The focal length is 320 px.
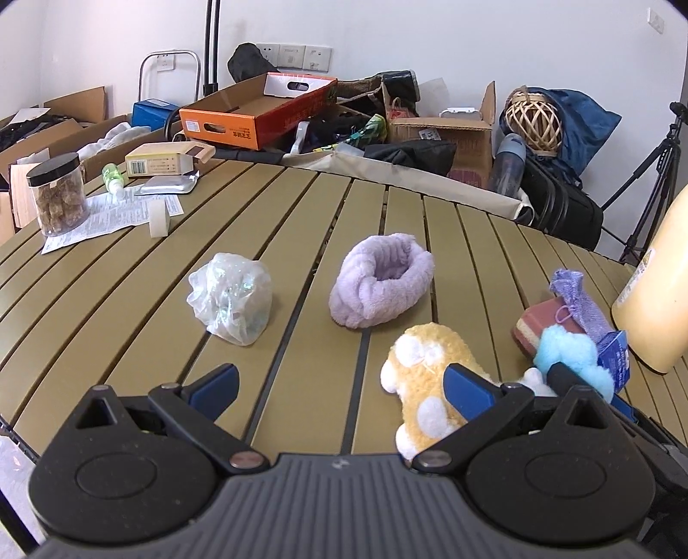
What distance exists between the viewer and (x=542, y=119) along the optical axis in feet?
2.345

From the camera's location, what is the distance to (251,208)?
40.5cm

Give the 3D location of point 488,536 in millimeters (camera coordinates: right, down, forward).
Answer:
(24, 41, 36)

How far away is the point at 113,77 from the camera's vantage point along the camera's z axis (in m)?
0.892

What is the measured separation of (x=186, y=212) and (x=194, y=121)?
34.3 cm

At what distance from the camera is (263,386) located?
21.0 centimetres

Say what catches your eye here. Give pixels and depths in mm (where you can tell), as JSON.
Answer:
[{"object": "jar", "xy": [58, 194]}, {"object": "lilac fuzzy band", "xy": [381, 282]}, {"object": "yellow plush toy", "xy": [426, 366], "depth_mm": 181}, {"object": "crumpled clear plastic bag", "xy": [232, 297]}]

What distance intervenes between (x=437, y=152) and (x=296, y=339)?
465mm

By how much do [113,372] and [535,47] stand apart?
4.179 feet

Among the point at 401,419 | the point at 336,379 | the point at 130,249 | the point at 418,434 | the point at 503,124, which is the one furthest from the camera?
the point at 503,124

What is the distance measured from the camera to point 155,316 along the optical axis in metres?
0.240

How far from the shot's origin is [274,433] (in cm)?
18.4

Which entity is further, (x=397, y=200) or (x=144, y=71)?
(x=144, y=71)

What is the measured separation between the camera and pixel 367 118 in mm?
664

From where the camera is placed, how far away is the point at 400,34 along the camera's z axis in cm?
77.3

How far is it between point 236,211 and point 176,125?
44.4 cm

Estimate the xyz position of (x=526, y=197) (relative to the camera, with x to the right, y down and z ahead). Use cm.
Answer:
(38.1, -18.5, 57.1)

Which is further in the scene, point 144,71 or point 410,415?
point 144,71
